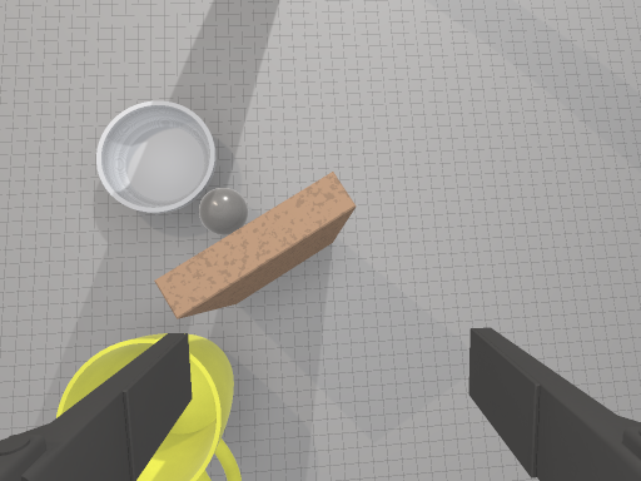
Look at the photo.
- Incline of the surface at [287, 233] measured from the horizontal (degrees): 0
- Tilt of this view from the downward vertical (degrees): 8
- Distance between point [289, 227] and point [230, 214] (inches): 4.9
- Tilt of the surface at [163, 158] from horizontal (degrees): 0
